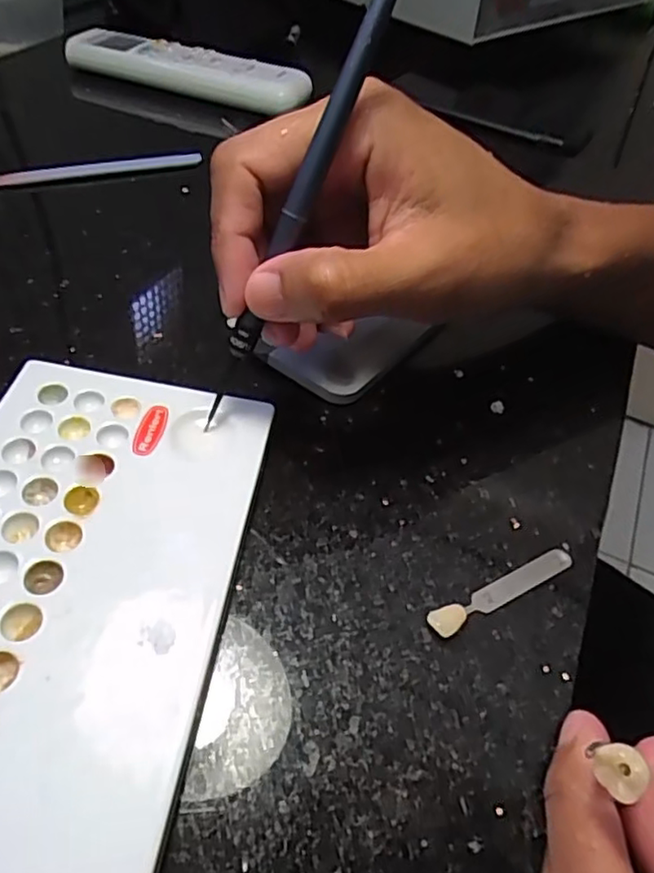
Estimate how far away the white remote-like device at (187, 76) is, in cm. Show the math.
Endpoints: (65, 41), (310, 97)
Real size ≈ 17.6 cm
Size in the image = √((310 - 65)² + (97 - 41)²) = 251 px
Focal length ≈ 640 px
Distance = focal length × real size / size in the image = 640 × 17.6 / 251 = 44.9 cm
